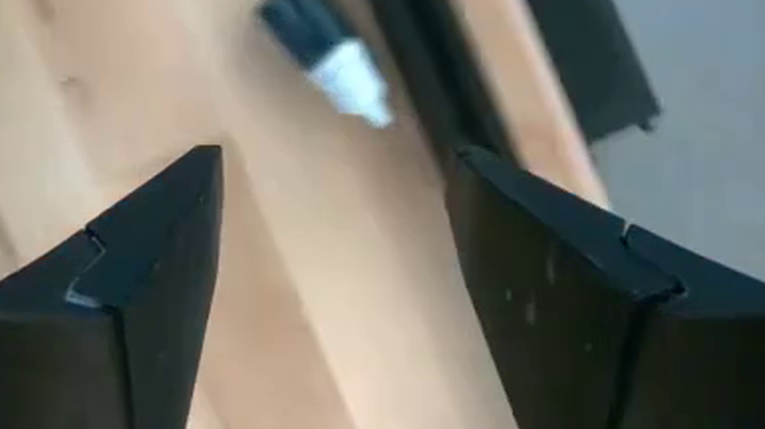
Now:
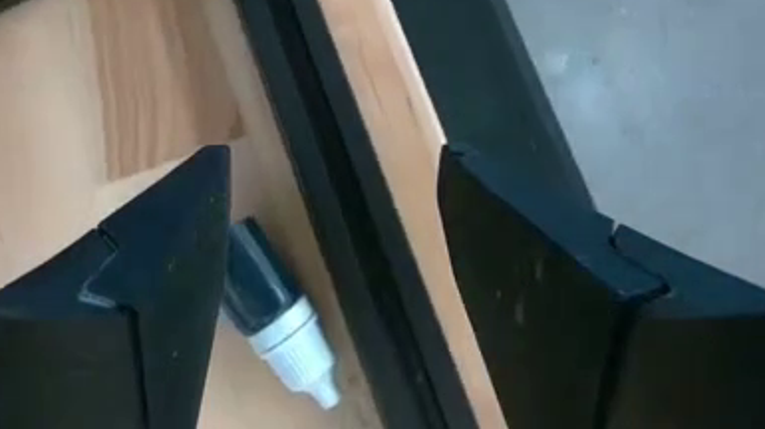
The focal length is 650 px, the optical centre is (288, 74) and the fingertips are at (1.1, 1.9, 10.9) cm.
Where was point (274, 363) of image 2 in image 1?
[328, 93]
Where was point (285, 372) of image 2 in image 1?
[338, 99]
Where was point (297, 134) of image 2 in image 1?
out of view
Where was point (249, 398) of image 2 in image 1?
[311, 129]
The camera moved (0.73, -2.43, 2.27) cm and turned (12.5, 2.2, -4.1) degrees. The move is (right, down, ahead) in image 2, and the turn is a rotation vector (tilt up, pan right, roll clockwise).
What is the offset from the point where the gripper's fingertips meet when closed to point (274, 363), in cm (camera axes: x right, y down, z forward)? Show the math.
Match in image 1: (328, 93)
Lens distortion: small
Corrected for the turn = (328, 93) rotated by (-12.5, -2.2, 4.1) degrees = (297, 240)
Disparity in y = 240 − 363 = -123 px
Pixels from centre = 240 − 74 = 166 px
Depth = (focal length × move down − pixels from centre × move ahead) ÷ disparity = (650 × (-2.43) − 166 × 2.27) ÷ (-123) = (-1579.5 − 376.82) ÷ (-123) = -1956.32 ÷ (-123) = 15.9 cm
Right of the camera = (x − centre x) × depth ÷ focal length = (274 − 288) × 15.9 ÷ 650 = -0.3 cm
Down from the camera = (y − centre y) × depth ÷ focal length = (363 − 74) × 15.9 ÷ 650 = 7.1 cm
From the fingertips = (right, down, depth) − fingertips = (-0.3, 7.1, 15.9) − (1.1, 1.9, 10.9) = (-1.4, 5.2, 5.0) cm
Is that point where the fingertips would close? no
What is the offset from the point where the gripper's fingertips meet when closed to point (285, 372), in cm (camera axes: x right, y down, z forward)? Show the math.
Match in image 1: (338, 99)
Lens distortion: small
Corrected for the turn = (338, 99) rotated by (-12.5, -2.2, 4.1) degrees = (307, 247)
Disparity in y = 247 − 372 = -125 px
Pixels from centre = 247 − 74 = 173 px
Depth = (focal length × move down − pixels from centre × move ahead) ÷ disparity = (650 × (-2.43) − 173 × 2.27) ÷ (-125) = (-1579.5 − 392.71) ÷ (-125) = -1972.21 ÷ (-125) = 15.8 cm
Right of the camera = (x − centre x) × depth ÷ focal length = (285 − 288) × 15.8 ÷ 650 = -0.1 cm
Down from the camera = (y − centre y) × depth ÷ focal length = (372 − 74) × 15.8 ÷ 650 = 7.2 cm
From the fingertips = (right, down, depth) − fingertips = (-0.1, 7.2, 15.8) − (1.1, 1.9, 10.9) = (-1.2, 5.3, 4.9) cm
Is that point where the fingertips would close? no
